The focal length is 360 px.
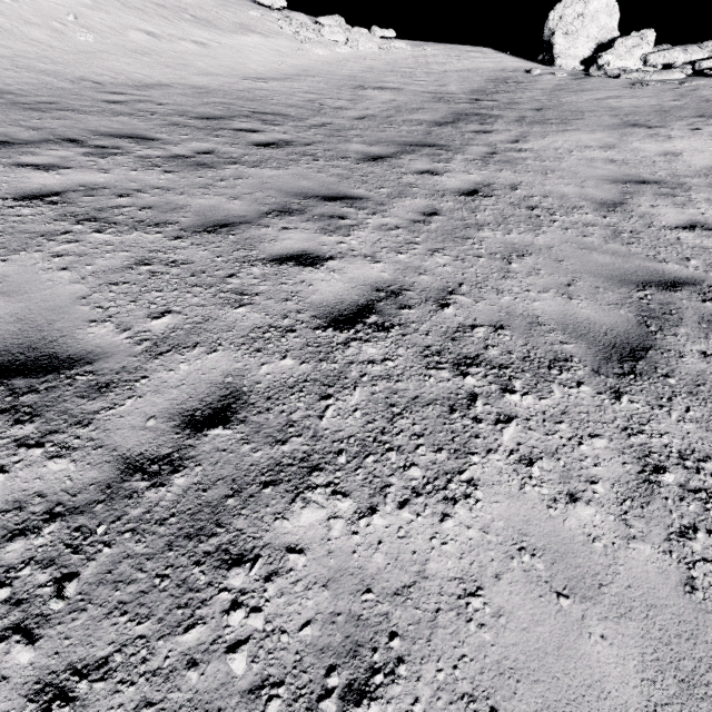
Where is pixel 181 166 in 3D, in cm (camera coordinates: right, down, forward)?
(-268, -292, 548)

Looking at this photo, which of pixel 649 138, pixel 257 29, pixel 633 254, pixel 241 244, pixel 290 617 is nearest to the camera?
pixel 290 617

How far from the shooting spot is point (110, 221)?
381cm

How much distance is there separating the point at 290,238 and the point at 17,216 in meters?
2.83

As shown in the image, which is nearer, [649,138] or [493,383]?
[493,383]

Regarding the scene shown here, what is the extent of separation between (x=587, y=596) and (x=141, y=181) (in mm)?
6134

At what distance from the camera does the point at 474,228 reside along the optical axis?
4645mm

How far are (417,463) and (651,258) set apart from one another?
436 centimetres

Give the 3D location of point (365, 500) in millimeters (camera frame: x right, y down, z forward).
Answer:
(47, 719, 1776)

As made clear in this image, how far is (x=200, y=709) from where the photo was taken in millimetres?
1197

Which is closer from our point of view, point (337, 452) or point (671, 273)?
point (337, 452)

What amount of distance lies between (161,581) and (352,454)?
3.28 feet

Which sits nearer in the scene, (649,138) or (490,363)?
(490,363)

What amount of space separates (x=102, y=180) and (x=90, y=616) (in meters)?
5.23

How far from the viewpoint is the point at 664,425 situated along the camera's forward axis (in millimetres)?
2291

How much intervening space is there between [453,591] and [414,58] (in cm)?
2165

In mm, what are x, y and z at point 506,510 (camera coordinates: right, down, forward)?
(762, 779, 1799)

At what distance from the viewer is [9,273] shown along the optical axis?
116 inches

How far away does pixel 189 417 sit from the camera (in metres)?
2.06

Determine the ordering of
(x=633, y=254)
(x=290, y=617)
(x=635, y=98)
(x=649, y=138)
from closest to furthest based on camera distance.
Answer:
(x=290, y=617)
(x=633, y=254)
(x=649, y=138)
(x=635, y=98)

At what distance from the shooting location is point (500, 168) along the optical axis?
690 centimetres

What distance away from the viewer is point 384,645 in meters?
1.37

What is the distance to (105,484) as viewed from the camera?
1.73 metres
